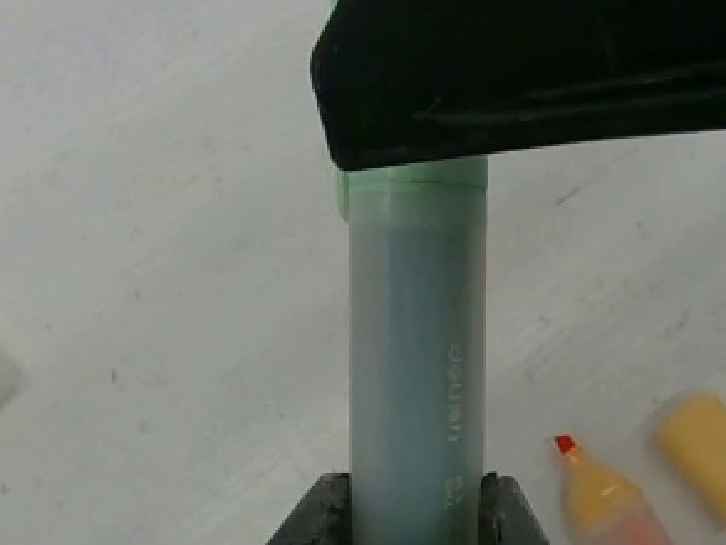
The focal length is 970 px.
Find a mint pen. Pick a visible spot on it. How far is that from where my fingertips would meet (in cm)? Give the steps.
Where the fingertips would meet: pixel (432, 494), depth ≈ 14.8 cm
Mint pen: pixel (417, 216), depth ≈ 12.7 cm
Ahead = object depth - fingertip depth = 12.7 - 14.8 = -2.1 cm
Right of the fingertips ≈ -0.1 cm
Down from the fingertips ≈ -4.0 cm
Total distance = sqrt(ahead^2 + right^2 + down^2) = sqrt((-2.1)^2 + (-0.1)^2 + (-4.0)^2) = 4.5 cm
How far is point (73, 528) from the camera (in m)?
0.28
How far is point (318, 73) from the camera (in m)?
0.10
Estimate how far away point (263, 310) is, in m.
0.31
